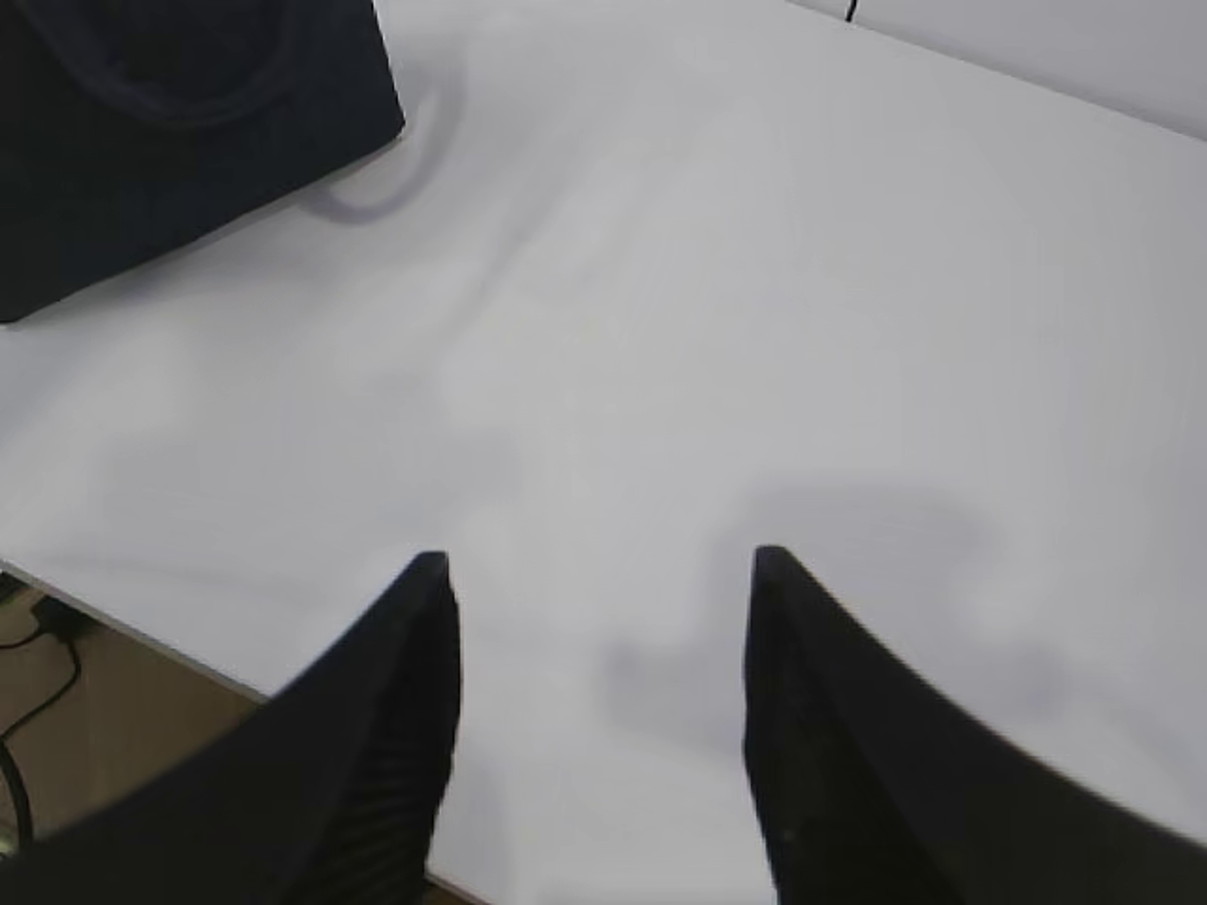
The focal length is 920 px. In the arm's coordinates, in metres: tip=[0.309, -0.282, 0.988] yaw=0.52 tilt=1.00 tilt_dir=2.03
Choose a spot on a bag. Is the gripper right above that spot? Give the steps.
Bag: at (161, 117)
Going straight down, the gripper lands at: (519, 868)
Error right in the image ~ -0.161 m
Error up in the image ~ 0.276 m
Image right, in the arm's axes = (cos(yaw), sin(yaw)) = (cos(0.52), sin(0.52)) = (0.868, 0.497)
Image up, in the arm's axes = (-sin(yaw), cos(yaw)) = (-0.497, 0.868)
Move = error right * image right + error up * image up = -0.161 * (0.868, 0.497) + 0.276 * (-0.497, 0.868) = (-0.277, 0.160) m
Goal = tip + move = (0.309, -0.282) + (-0.277, 0.160) = (0.032, -0.122) m
Length of the move = sqrt((-0.277)**2 + 0.160**2) = 0.320 m
Lined up (within 0.02 m)? 0.320 >= 0.02, so no
